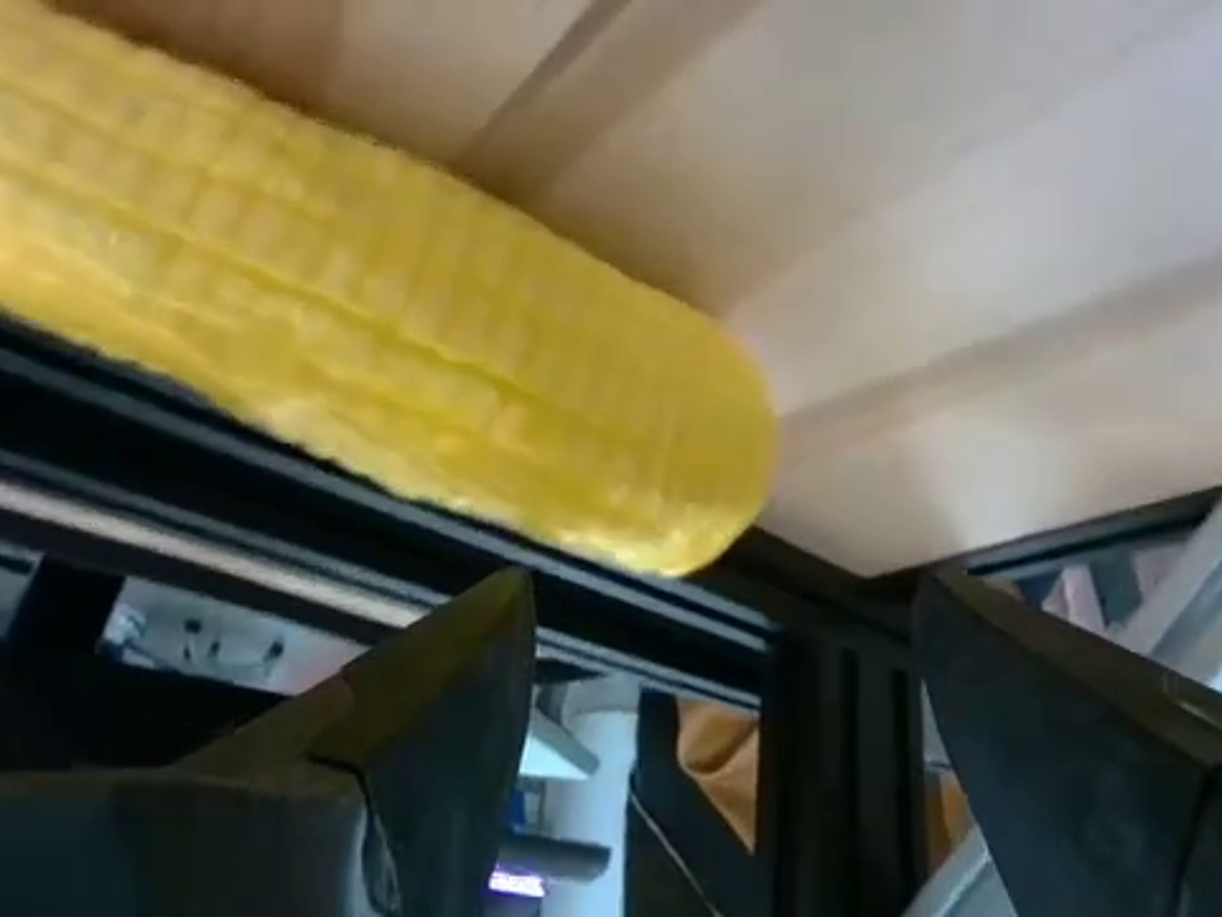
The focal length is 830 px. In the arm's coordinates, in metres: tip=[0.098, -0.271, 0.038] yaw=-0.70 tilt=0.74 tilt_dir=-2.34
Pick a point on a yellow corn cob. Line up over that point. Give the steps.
Yellow corn cob: at (311, 322)
Going straight down, the gripper lands at: (728, 513)
Error right in the picture ~ -0.048 m
Error up in the picture ~ 0.035 m
Picture right, in the arm's axes = (cos(yaw), sin(yaw)) = (cos(-0.70), sin(-0.70)) = (0.765, -0.644)
Picture up, in the arm's axes = (-sin(yaw), cos(yaw)) = (0.644, 0.765)
Move = error right * picture right + error up * picture up = -0.048 * (0.765, -0.644) + 0.035 * (0.644, 0.765) = (-0.014, 0.058) m
Target = tip + move = (0.098, -0.271) + (-0.014, 0.058) = (0.084, -0.213) m
Length of the move = sqrt((-0.014)**2 + 0.058**2) = 0.060 m
Lined up before the move (within 0.02 m)? 0.060 >= 0.02, so no
